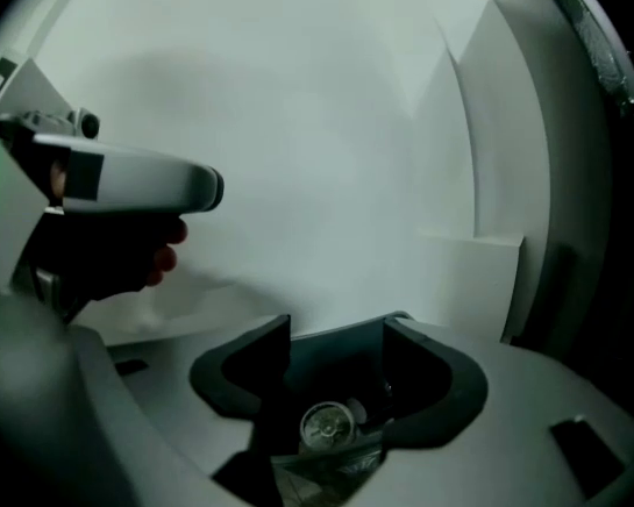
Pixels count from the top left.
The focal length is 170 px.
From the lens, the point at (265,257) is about 28 cm away.
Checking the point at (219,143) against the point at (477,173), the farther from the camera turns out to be the point at (477,173).
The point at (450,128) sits 27 cm from the camera.
